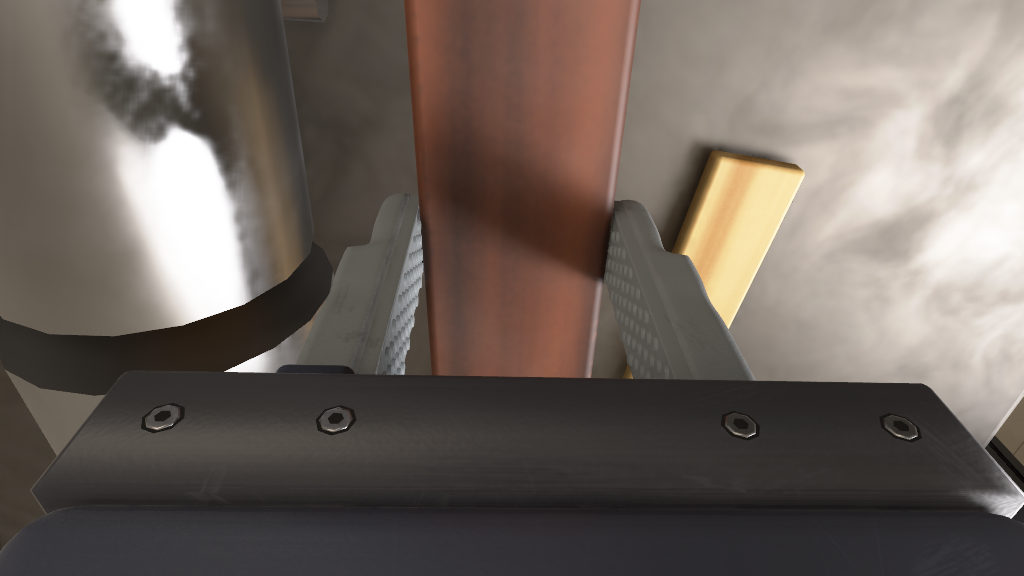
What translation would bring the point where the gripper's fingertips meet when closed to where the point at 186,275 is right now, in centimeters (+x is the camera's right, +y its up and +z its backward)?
(-10.1, -1.3, -1.5)

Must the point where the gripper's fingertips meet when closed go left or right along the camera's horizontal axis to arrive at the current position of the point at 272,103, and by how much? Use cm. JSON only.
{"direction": "left", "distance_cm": 7.7}

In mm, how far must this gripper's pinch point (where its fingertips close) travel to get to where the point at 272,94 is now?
91

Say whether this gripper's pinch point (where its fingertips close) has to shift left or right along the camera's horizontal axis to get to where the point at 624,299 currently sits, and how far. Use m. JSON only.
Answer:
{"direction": "right", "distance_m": 0.026}

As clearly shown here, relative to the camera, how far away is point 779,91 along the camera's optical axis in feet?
0.947

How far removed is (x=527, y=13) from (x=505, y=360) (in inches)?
3.75

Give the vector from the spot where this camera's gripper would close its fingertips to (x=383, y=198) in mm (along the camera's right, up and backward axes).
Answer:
(-71, 32, -153)

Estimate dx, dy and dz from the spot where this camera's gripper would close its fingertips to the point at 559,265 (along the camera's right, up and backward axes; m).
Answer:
(0.012, -0.011, 0.008)

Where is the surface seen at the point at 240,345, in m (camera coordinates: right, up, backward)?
(-0.097, -0.021, -0.207)

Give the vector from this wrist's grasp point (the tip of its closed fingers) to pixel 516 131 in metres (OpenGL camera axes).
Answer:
(0.000, 0.020, 0.029)

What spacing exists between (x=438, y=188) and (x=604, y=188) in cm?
4.1

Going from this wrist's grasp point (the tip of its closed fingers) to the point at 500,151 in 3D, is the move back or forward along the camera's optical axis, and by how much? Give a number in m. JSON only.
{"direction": "back", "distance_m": 0.026}

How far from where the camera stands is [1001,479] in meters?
0.067

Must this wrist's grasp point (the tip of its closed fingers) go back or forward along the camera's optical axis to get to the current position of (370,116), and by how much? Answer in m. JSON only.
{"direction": "forward", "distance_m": 0.128}

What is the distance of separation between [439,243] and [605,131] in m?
0.050

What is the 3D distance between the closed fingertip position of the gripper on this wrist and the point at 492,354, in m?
0.038

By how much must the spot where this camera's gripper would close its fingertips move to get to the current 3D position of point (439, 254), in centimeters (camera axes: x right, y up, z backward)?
(-2.0, -0.8, 1.1)

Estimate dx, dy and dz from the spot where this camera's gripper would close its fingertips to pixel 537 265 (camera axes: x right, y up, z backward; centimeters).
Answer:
(0.6, -1.1, 0.8)

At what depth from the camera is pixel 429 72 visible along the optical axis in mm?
126

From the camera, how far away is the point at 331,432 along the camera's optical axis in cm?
6.9
